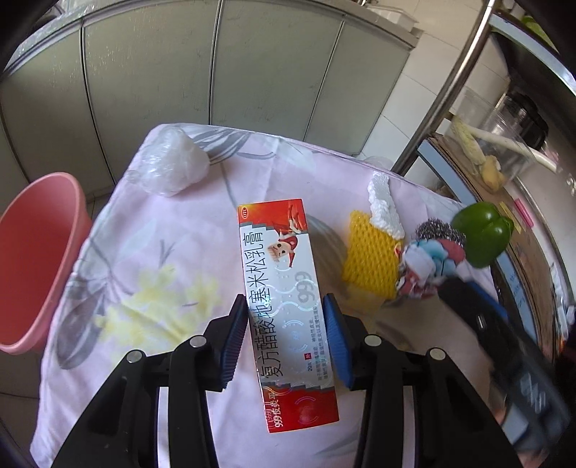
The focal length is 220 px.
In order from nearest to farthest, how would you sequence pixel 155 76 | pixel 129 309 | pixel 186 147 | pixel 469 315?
pixel 469 315
pixel 129 309
pixel 186 147
pixel 155 76

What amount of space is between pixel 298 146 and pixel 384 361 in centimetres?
23.5

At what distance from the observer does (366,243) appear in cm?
19.1

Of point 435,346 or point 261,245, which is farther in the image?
point 435,346

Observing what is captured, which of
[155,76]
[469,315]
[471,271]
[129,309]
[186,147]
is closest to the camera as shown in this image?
[469,315]

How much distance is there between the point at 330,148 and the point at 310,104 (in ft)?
0.967

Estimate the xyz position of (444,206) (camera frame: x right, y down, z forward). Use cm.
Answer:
(22.9, -5.5, 26.0)

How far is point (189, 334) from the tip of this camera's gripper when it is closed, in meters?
0.071

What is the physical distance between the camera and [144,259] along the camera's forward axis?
0.150 meters

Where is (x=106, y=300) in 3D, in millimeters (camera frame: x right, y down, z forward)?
(-136, 42, 124)

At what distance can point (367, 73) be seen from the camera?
64.1 cm

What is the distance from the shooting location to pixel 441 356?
0.060 metres

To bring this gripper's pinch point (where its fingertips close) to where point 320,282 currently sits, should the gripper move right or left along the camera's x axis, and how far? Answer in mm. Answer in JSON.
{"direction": "right", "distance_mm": 28}

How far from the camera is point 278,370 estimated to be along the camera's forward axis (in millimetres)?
100

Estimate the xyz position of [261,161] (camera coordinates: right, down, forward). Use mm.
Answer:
(-27, -92, 231)

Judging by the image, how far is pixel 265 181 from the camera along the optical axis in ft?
0.718

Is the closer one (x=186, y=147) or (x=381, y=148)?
(x=186, y=147)

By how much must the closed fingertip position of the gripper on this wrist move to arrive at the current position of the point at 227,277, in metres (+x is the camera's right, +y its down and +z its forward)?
(-0.044, -0.010, 0.030)

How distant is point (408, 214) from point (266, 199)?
17.3 cm

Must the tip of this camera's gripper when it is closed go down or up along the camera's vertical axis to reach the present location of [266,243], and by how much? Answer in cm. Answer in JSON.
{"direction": "up", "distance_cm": 3.5}

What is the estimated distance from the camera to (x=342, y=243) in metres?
0.200

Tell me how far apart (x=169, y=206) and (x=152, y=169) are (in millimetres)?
40

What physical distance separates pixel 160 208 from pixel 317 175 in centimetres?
16.6

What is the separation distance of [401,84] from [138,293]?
1.106 meters

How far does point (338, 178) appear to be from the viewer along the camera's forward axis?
0.784 feet

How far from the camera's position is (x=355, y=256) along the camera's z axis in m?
0.185

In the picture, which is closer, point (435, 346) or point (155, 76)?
point (435, 346)
